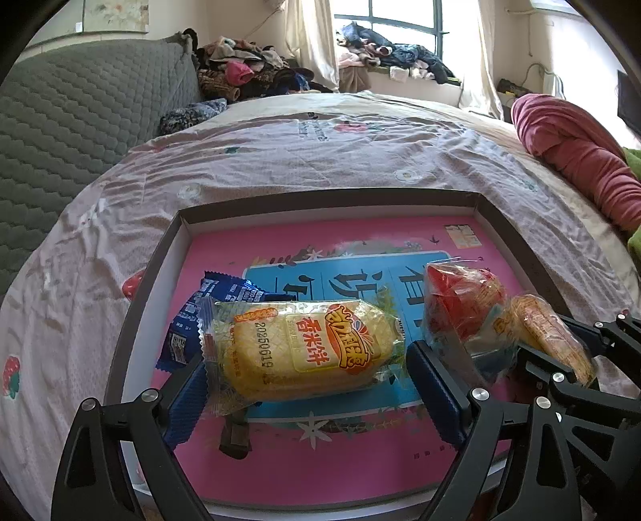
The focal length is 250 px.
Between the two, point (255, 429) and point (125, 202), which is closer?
point (255, 429)

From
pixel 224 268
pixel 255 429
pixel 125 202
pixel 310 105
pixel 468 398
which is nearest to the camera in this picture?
pixel 468 398

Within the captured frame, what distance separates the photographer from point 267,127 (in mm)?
465

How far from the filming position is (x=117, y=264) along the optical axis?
0.20m

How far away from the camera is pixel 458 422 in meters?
0.06

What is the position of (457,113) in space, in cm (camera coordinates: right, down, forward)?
(66.1, -76.0, 83.9)

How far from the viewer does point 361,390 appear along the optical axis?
123 millimetres

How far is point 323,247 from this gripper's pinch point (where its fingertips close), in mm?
90

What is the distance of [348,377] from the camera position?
0.331 ft

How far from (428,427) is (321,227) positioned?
174 millimetres

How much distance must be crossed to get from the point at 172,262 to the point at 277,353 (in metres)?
0.14

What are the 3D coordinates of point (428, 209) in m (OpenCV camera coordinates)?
(0.109, -0.064, 0.218)

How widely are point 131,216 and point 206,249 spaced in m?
0.17

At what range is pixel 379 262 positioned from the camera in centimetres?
18.6

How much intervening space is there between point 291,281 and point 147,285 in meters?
0.11

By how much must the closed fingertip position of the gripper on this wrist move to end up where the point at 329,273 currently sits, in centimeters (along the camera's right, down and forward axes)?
(1.0, -3.6, 5.0)

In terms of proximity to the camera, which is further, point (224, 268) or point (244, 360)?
point (224, 268)

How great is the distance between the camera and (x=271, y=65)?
46.63 inches

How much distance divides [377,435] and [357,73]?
8.519 feet

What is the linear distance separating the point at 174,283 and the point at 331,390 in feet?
0.50

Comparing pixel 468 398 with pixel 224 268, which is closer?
pixel 468 398

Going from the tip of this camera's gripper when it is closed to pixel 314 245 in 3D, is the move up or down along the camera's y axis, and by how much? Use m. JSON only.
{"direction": "up", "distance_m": 0.059}

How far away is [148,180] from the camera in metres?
0.33

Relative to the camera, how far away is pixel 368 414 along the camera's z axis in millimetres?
114

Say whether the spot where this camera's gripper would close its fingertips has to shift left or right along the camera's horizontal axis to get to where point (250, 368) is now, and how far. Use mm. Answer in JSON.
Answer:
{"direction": "left", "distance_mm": 25}

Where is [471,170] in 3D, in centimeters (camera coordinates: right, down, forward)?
(22.3, -15.1, 28.3)

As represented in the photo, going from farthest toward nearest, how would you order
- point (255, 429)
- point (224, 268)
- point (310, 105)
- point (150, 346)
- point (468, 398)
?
point (310, 105)
point (224, 268)
point (150, 346)
point (255, 429)
point (468, 398)
